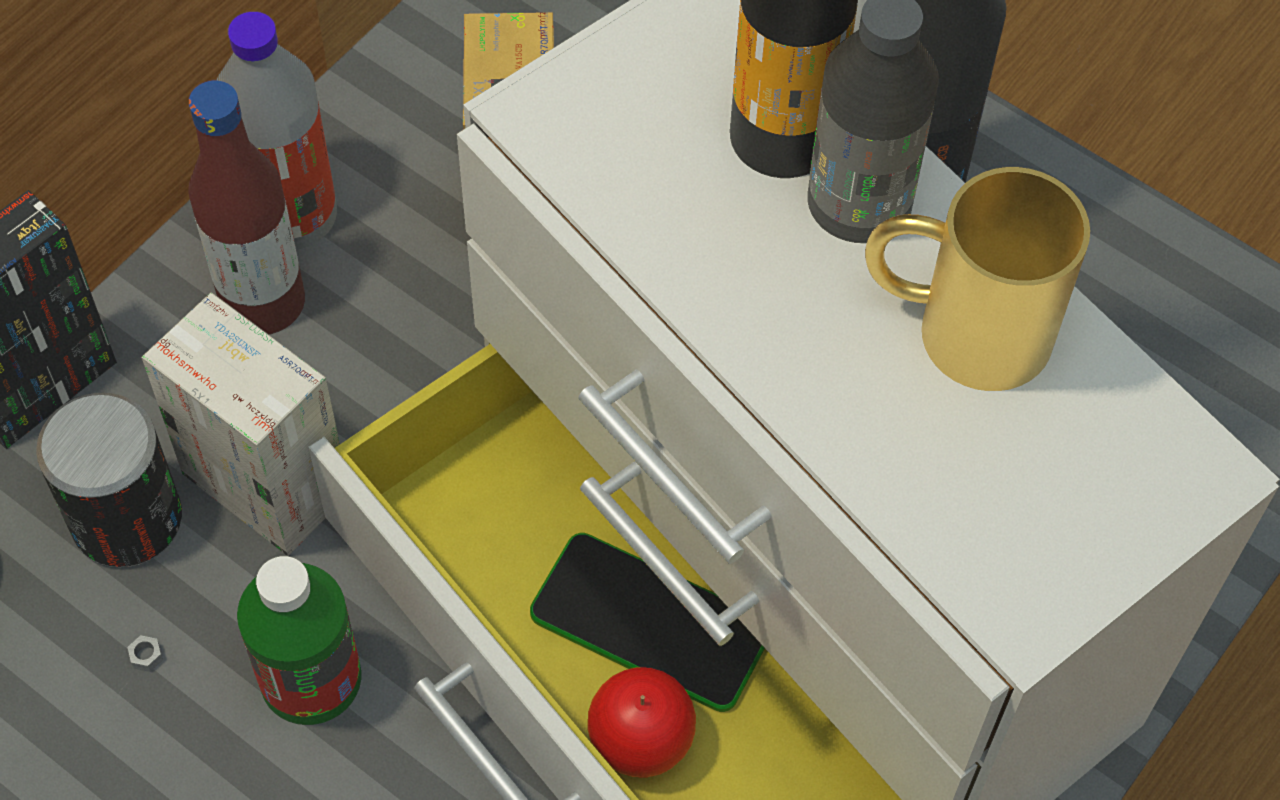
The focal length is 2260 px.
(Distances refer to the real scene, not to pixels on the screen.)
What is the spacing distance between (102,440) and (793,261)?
47.1 cm

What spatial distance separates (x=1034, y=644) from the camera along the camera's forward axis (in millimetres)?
1108

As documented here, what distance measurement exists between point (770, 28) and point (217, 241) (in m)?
0.489

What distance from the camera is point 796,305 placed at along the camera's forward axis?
3.947 feet

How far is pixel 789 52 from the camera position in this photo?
114.8cm

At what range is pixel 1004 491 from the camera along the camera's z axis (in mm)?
1150

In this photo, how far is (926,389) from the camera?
1179 millimetres

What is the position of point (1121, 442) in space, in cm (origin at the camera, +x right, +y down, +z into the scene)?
(24.9, 2.2, 116.5)

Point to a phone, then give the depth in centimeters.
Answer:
(642, 621), 145.5 centimeters

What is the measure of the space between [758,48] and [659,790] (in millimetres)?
495

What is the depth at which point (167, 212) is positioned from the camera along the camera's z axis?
2321 mm

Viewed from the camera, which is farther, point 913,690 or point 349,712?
point 349,712

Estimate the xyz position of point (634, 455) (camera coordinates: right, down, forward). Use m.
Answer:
(-0.003, 0.030, 1.219)

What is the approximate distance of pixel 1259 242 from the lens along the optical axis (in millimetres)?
2416

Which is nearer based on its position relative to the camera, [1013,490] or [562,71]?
[1013,490]

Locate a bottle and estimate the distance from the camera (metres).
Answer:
(242, 215), 1.452 metres

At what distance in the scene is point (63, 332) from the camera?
4.886 feet

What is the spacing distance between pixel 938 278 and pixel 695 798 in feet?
1.394

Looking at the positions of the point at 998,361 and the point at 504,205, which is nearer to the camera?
the point at 998,361
